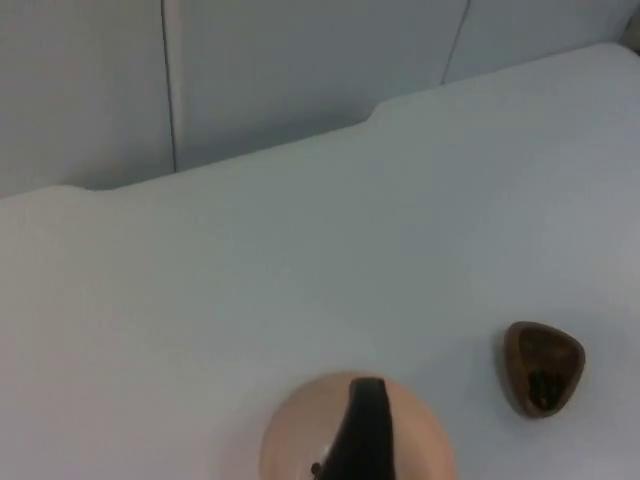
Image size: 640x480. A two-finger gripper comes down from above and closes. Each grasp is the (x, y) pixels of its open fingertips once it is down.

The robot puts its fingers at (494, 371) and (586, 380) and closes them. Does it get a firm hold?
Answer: Yes

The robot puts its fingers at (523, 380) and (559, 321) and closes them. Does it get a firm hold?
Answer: No

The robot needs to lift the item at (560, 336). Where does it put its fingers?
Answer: [[489, 353], [581, 395]]

